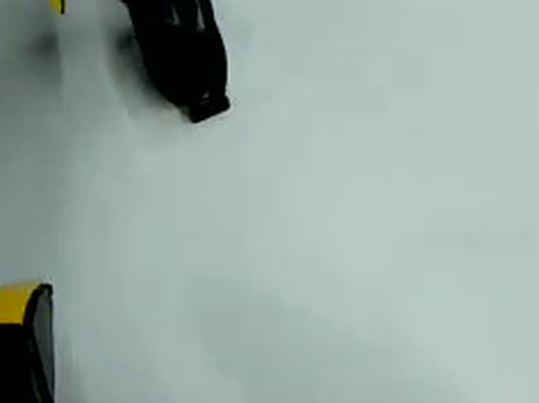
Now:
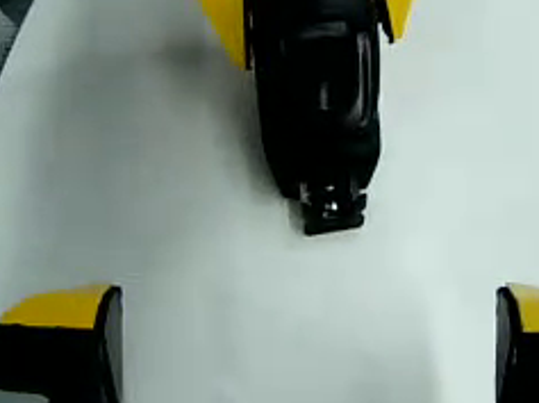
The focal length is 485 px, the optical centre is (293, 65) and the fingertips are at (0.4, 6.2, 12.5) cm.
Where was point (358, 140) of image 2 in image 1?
[209, 46]
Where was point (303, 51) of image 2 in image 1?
out of view
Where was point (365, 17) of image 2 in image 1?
out of view
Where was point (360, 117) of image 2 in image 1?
[204, 28]
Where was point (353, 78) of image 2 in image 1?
[192, 2]
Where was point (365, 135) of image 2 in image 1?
[213, 42]
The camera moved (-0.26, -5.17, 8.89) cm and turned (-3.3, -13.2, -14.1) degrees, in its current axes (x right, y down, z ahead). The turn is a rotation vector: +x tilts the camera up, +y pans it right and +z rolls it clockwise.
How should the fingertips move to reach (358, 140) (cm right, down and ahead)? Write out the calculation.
In image 1: (209, 46)
Lens distortion: small
Corrected for the turn = (209, 46) rotated by (3.3, 13.2, 14.1) degrees = (331, 12)
Disparity in y = 12 − 140 = -128 px
Pixels from centre = 12 − 65 = -53 px
Depth = (focal length × move down − pixels from centre × move ahead) / disparity = (485 × (-5.17) − (-53) × 8.89) / (-128) = (-2507.45 − (-471.17)) / (-128) = -2036.28 / (-128) = 15.9 cm
Right of the camera = (x − centre x) × depth / focal length = (358 − 293) × 15.9 / 485 = 2.1 cm
Down from the camera = (y − centre y) × depth / focal length = (140 − 65) × 15.9 / 485 = 2.5 cm
From the fingertips = (right, down, depth) − fingertips = (2.1, 2.5, 15.9) − (0.4, 6.2, 12.5) = (1.7, -3.7, 3.4) cm
Between the fingers? no
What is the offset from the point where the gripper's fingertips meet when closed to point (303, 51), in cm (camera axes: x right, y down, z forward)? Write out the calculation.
In image 1: out of view, so can't triangulate
Depth by eye ≈ 14.9 cm
Right of the camera = (x − centre x) × depth / focal length = (303 − 293) × 14.9 / 485 = 0.3 cm
Down from the camera = (y − centre y) × depth / focal length = (51 − 65) × 14.9 / 485 = -0.4 cm
From the fingertips = (right, down, depth) − fingertips = (0.3, -0.4, 14.9) − (0.4, 6.2, 12.5) = (-0.1, -6.6, 2.4) cm
Between the fingers? no
